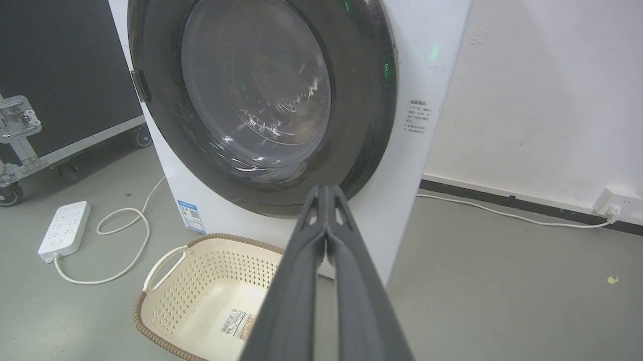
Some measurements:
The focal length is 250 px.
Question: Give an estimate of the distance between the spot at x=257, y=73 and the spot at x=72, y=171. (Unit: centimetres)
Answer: 107.3 centimetres.

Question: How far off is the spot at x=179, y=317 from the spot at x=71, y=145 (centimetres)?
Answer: 87.2 centimetres.

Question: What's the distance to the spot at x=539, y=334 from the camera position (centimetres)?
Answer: 54.2 centimetres.

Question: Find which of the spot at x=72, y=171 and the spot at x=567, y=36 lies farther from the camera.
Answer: The spot at x=72, y=171.

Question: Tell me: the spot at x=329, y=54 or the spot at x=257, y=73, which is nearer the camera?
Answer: The spot at x=329, y=54.

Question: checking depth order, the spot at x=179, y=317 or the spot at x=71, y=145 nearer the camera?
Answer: The spot at x=179, y=317.

